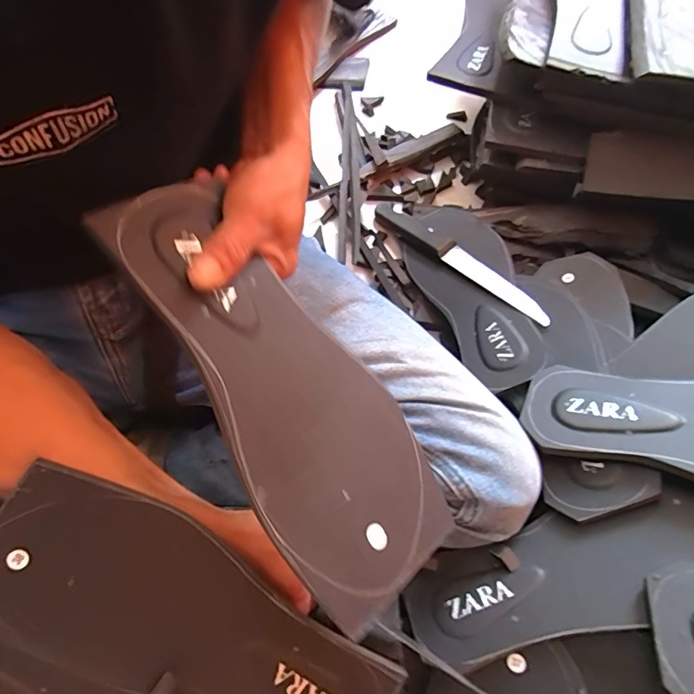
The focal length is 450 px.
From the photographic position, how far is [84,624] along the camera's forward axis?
257 mm

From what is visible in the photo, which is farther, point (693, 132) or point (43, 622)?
point (693, 132)

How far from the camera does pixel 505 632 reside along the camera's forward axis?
0.986 ft

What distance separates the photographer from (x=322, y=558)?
0.24 meters

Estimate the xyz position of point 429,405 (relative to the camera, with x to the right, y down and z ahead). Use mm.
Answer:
(61, 43, 333)

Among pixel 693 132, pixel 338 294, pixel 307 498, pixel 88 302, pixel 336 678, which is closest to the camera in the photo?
pixel 307 498

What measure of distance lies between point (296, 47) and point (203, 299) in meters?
0.20

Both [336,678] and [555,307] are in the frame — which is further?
[555,307]

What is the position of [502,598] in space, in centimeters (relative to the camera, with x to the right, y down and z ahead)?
(10.8, 17.4, 31.4)

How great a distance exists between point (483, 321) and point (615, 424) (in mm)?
156

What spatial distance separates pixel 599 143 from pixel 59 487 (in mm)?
545

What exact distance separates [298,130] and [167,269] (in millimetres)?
132

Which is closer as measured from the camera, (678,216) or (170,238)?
(170,238)

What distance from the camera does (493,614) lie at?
31.0 cm

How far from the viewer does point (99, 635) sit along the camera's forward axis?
258 millimetres

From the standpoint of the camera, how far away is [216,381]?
0.815ft

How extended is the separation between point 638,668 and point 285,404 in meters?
0.27

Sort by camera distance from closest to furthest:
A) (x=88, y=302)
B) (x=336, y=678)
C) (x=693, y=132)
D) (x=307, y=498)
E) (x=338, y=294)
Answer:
(x=307, y=498) → (x=336, y=678) → (x=88, y=302) → (x=338, y=294) → (x=693, y=132)

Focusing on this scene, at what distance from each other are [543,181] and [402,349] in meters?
0.29

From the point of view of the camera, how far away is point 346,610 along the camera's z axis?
0.23 meters

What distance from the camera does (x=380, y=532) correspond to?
25.0 centimetres

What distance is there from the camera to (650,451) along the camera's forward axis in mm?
310

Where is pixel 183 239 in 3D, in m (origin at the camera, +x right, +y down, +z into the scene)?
(-0.093, -0.062, 0.259)
